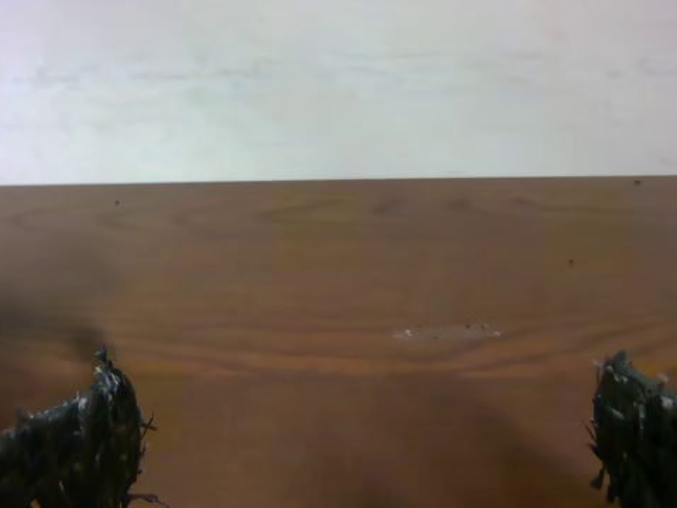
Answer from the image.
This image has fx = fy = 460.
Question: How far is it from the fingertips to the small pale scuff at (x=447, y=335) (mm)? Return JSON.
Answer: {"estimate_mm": 270}

